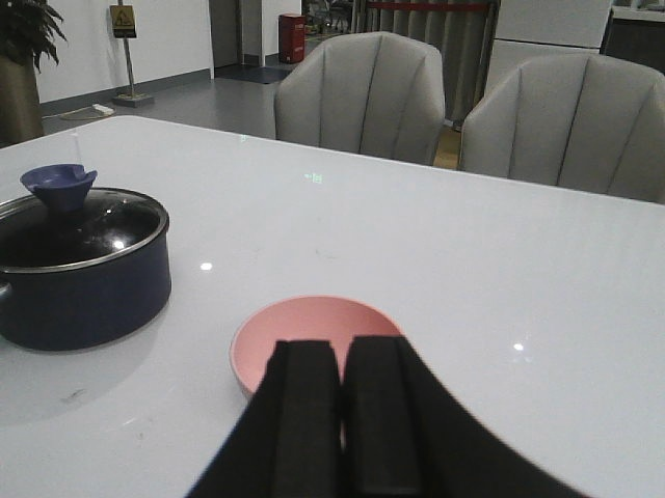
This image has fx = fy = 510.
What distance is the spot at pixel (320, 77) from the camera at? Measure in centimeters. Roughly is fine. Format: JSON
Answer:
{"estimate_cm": 144}
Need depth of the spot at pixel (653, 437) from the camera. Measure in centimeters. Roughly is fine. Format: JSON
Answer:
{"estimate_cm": 39}
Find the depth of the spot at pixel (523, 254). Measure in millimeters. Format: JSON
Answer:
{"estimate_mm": 646}
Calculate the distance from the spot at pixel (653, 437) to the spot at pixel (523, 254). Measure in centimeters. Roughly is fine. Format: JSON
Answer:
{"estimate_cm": 28}
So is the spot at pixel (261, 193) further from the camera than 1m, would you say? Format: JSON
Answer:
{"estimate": false}
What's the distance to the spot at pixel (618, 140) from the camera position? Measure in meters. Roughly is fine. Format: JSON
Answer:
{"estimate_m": 1.17}
